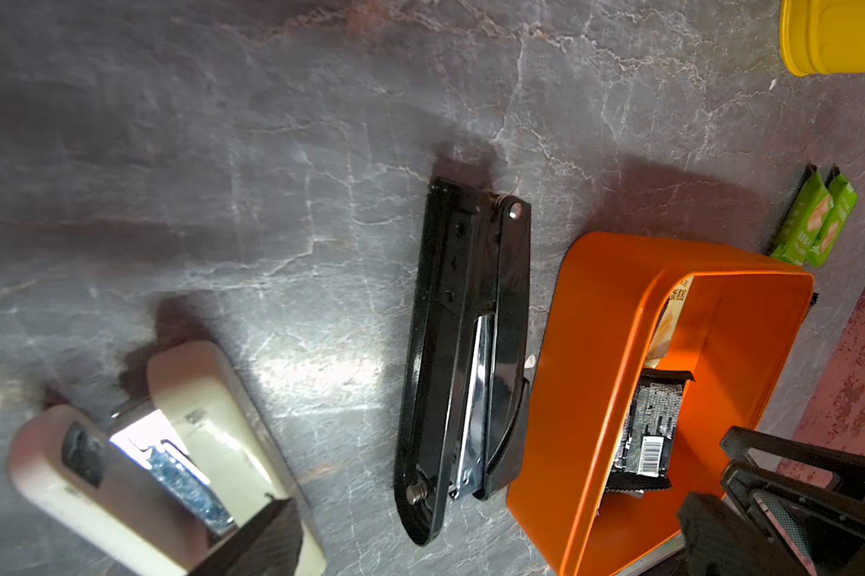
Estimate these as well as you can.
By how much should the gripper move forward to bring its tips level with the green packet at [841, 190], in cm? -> 30.0 centimeters
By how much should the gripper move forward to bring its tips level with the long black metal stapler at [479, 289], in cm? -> 7.3 centimeters
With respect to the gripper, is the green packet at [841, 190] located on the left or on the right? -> right
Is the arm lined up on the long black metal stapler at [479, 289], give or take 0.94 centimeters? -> nope
